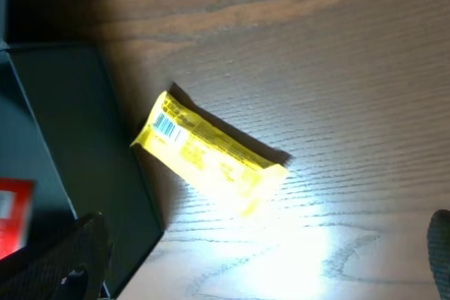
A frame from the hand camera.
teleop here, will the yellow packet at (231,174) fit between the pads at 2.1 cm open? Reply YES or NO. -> NO
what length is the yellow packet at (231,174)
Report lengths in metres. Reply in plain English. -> Taking its longest dimension, the yellow packet at (231,174) measures about 0.115 m.
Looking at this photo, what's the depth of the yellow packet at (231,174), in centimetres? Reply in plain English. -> From the viewpoint of this photo, the yellow packet at (231,174) is 25.7 cm away.
